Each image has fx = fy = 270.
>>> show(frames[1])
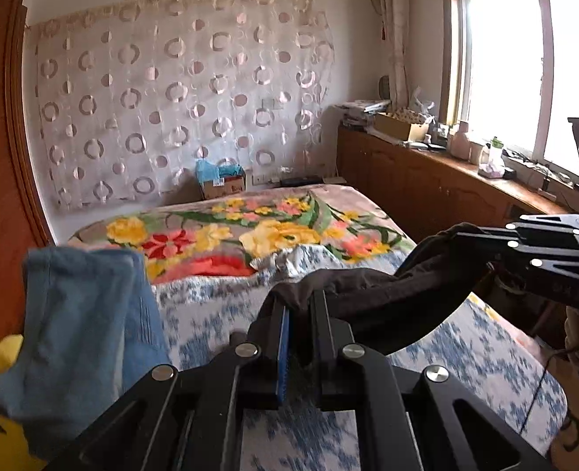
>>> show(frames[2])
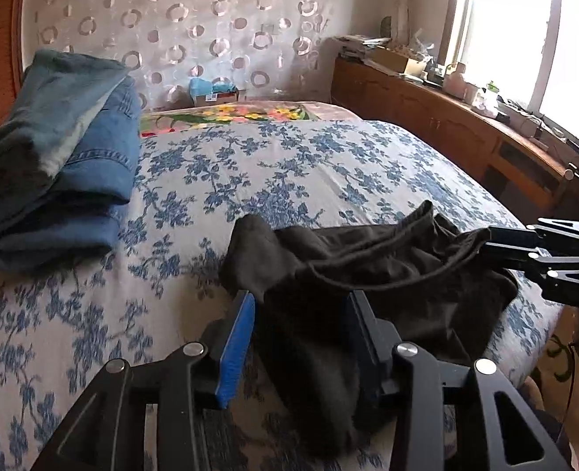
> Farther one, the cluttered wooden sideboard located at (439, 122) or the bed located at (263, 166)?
The cluttered wooden sideboard
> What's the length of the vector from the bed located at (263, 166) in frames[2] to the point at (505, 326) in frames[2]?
0.312 m
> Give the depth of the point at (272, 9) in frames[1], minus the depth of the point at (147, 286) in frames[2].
1.255 m
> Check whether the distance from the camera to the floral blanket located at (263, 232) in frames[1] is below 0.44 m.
No
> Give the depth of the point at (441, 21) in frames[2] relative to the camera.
1.249 m
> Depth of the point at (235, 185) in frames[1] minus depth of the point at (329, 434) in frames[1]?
1.565 m
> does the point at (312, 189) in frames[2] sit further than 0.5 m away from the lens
No
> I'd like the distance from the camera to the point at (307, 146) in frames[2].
0.373 m
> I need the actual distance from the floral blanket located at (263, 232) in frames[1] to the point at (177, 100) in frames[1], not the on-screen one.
1.214 m
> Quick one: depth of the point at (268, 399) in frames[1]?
0.065 m
